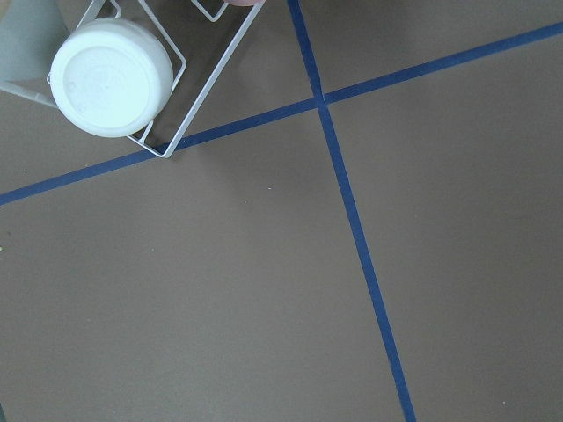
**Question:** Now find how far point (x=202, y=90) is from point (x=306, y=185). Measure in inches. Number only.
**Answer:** 5.1

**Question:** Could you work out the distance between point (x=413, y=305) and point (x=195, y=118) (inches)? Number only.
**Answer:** 10.6

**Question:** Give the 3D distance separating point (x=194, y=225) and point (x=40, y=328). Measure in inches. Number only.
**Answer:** 7.5

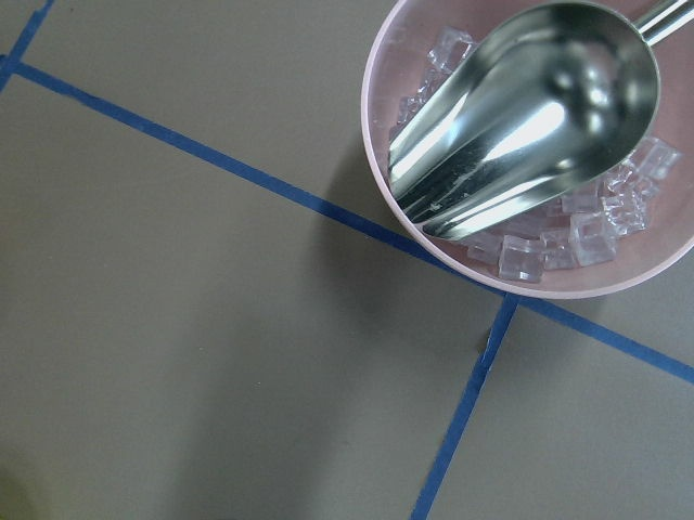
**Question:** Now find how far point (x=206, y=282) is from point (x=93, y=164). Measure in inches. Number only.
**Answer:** 4.7

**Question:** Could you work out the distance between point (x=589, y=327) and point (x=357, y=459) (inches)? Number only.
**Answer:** 7.1

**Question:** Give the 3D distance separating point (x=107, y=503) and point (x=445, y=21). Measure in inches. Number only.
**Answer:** 15.0

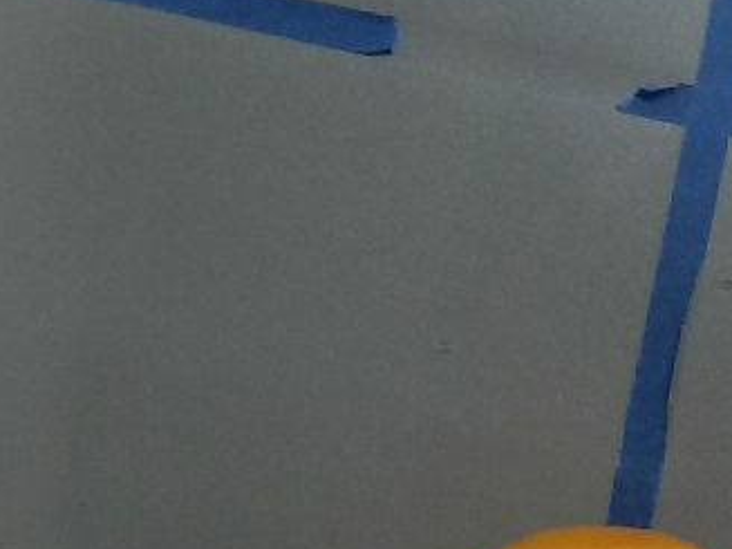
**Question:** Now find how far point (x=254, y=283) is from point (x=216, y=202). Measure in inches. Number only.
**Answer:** 0.8

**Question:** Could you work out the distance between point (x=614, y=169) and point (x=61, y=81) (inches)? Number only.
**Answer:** 4.7

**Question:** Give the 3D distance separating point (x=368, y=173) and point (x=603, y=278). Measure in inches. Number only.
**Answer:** 2.2

